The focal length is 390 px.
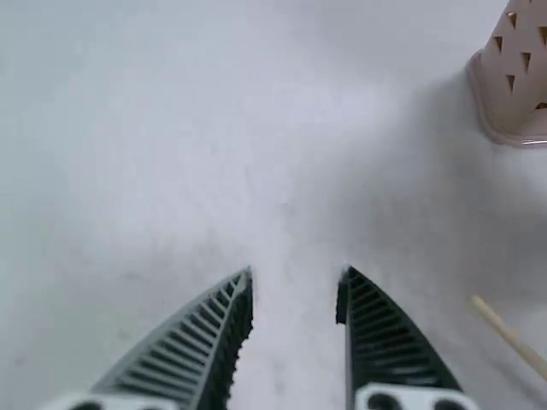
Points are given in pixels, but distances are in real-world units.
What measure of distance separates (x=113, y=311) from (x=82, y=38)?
7.63 inches

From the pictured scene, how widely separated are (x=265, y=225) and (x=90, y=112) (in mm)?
140

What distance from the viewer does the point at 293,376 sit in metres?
0.184

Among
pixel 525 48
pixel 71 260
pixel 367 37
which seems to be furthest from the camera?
pixel 367 37

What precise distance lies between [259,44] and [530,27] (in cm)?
15.4

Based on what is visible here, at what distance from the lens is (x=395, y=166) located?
21.9cm

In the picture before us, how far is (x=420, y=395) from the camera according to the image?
0.244ft

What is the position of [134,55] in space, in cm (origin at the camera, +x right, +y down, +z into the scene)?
(-9.5, -10.2, 26.4)

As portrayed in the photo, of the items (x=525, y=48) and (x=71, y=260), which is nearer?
(x=525, y=48)

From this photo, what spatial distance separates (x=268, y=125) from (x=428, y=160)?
95 mm

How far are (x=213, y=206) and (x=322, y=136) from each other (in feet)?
0.252

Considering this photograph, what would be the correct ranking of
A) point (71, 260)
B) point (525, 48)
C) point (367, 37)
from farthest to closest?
point (367, 37)
point (71, 260)
point (525, 48)

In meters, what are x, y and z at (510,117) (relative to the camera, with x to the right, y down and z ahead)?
(0.128, -0.047, 0.209)

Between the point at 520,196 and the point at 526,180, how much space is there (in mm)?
10

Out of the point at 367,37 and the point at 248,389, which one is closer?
the point at 248,389

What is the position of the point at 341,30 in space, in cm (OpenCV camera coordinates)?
(4.5, -11.6, 25.7)

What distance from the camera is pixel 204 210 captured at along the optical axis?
21.9cm

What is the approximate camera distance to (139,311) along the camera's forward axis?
20.1cm

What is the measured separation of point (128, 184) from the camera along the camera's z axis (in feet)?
0.751

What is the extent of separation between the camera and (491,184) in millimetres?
210

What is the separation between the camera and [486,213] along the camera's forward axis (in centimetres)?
20.5

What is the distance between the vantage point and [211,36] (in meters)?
0.265

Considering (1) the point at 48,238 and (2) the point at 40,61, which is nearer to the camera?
(1) the point at 48,238
